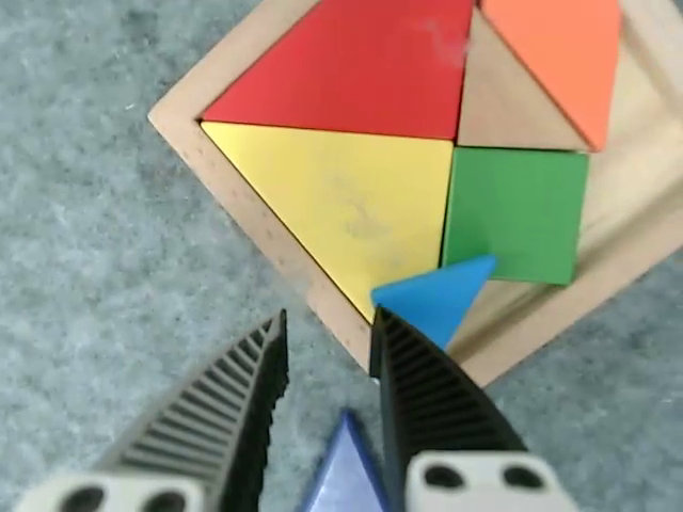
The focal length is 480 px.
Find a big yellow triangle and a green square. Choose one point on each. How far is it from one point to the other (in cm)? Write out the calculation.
Big yellow triangle: pixel (342, 197), depth ~ 13.3 cm
Green square: pixel (515, 213), depth ~ 13.1 cm
Gap across the image ~ 4.8 cm
Depth gap = 13.3 - 13.1 = 0.2 cm
Straight-line distance = sqrt(gap across the image**2 + depth gap**2) = sqrt(4.8**2 + 0.2**2) = 4.8 cm
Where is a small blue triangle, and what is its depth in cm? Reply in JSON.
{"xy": [438, 299], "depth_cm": 13.2}
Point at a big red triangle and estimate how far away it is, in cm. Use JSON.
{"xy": [352, 64], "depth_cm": 12.6}
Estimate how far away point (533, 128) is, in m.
0.127
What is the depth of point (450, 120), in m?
0.127
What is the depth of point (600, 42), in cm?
12.2
